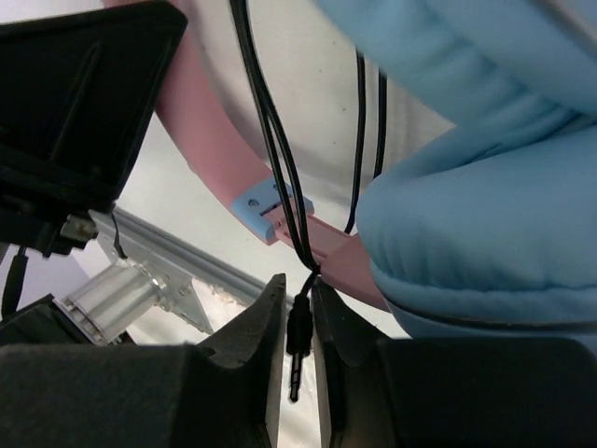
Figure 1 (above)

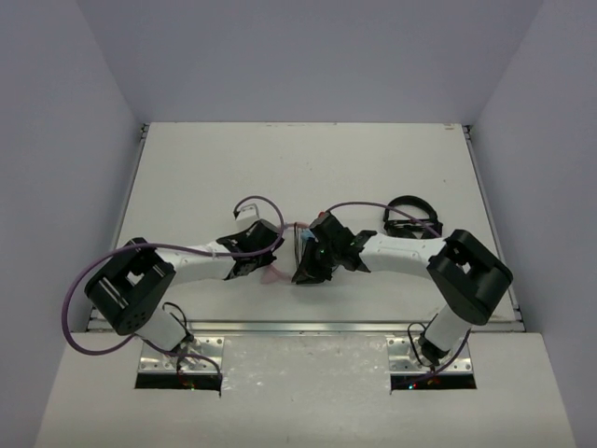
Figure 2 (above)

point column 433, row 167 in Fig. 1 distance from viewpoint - 3.0in
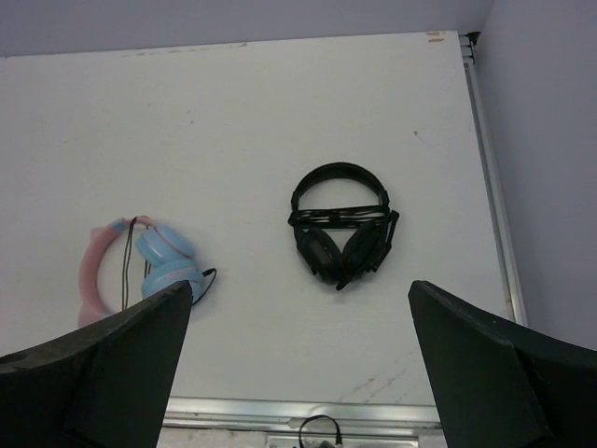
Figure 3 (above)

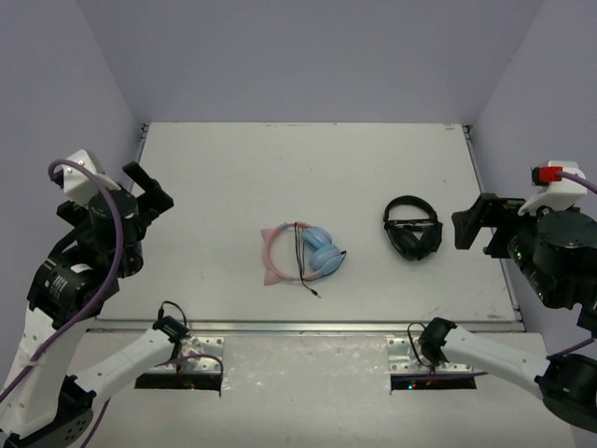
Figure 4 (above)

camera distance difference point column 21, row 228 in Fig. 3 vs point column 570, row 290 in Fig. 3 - 7.4in
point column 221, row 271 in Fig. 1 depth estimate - 11.9in
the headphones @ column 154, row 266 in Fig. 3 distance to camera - 21.3in
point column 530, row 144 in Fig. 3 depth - 22.3in
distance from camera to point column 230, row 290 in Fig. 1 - 12.2in
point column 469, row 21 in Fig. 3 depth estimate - 28.7in
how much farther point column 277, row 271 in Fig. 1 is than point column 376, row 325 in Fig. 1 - 1.3in
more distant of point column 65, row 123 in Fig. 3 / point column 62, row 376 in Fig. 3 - point column 65, row 123 in Fig. 3
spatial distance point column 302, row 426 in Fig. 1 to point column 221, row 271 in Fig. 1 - 9.0in
